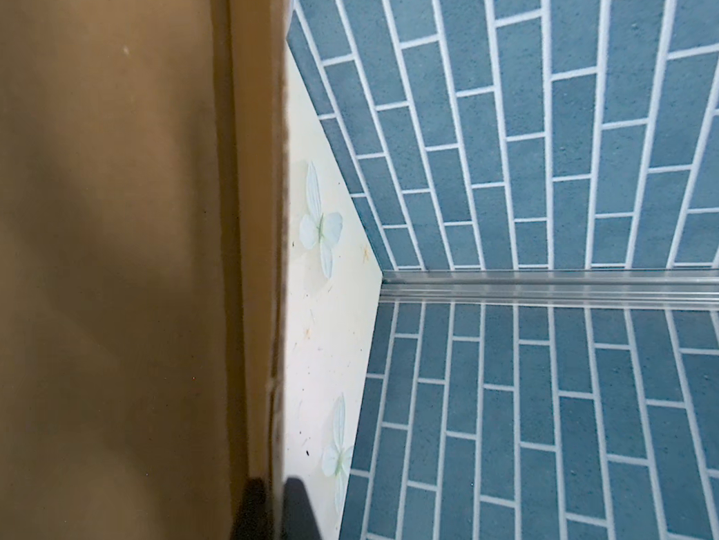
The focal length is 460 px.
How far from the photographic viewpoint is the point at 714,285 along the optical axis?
65.4cm

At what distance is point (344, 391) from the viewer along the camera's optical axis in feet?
1.91

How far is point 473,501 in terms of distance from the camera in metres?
0.63

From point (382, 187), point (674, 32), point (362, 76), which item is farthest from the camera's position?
point (382, 187)

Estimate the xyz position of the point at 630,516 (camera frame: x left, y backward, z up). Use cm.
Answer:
(-27.2, -57.9, -23.7)

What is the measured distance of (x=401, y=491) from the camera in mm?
653

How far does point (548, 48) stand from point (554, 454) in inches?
17.04

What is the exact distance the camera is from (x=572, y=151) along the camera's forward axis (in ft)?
1.72

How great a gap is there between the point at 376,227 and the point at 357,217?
49mm

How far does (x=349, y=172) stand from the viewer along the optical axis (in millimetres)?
594

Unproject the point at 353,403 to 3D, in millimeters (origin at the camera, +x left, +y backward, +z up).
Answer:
(13, -616, -155)

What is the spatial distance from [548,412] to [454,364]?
0.12 metres

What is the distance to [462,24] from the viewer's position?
43.2 centimetres

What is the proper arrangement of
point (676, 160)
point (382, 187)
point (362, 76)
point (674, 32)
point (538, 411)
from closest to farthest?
1. point (674, 32)
2. point (362, 76)
3. point (676, 160)
4. point (382, 187)
5. point (538, 411)

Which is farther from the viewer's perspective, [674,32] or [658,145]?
[658,145]

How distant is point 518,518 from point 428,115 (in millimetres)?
439

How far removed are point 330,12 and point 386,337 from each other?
0.48m

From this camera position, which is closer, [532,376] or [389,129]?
[389,129]

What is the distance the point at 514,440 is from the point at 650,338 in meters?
0.21

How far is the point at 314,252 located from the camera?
0.49 metres

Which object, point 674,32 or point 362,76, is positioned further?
point 362,76

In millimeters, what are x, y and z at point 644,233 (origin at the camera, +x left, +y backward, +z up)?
(-313, -609, 43)

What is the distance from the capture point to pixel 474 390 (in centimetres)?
70.0
